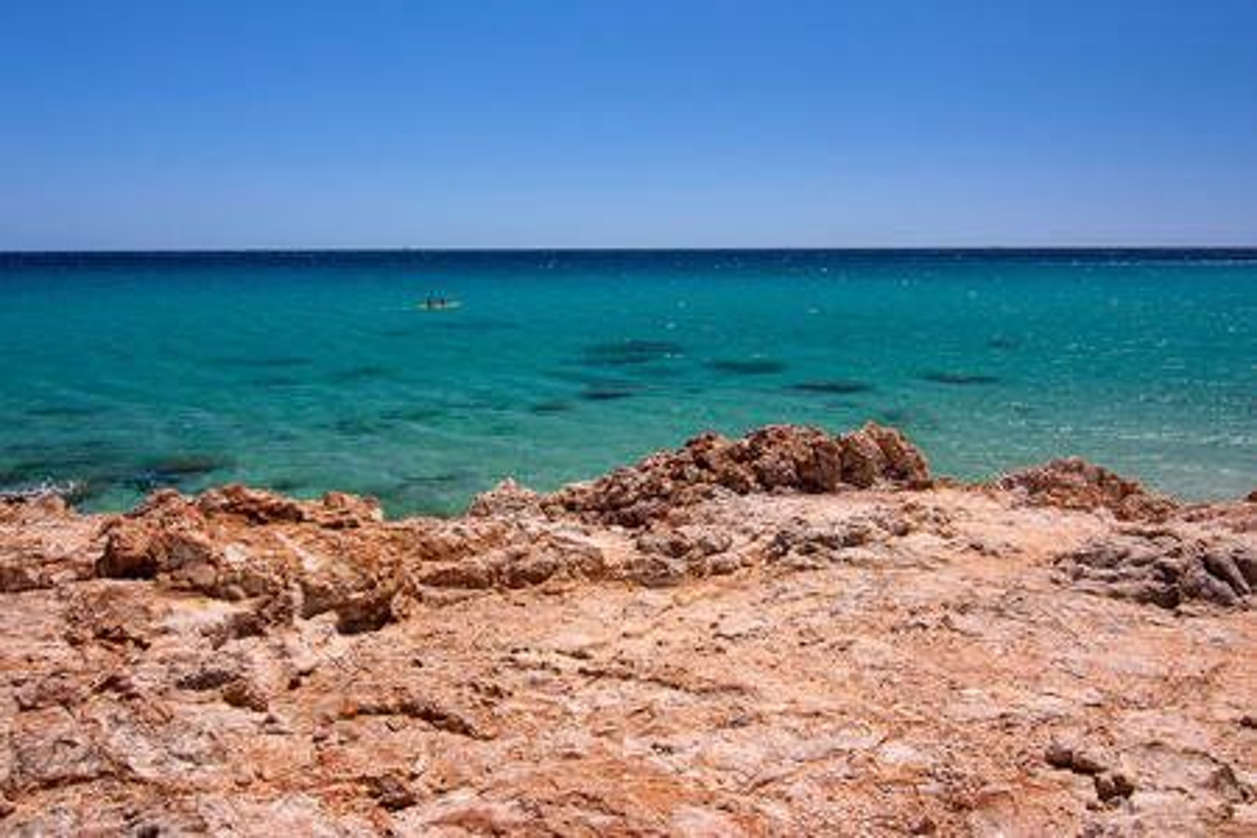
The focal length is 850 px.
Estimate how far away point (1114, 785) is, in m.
3.65
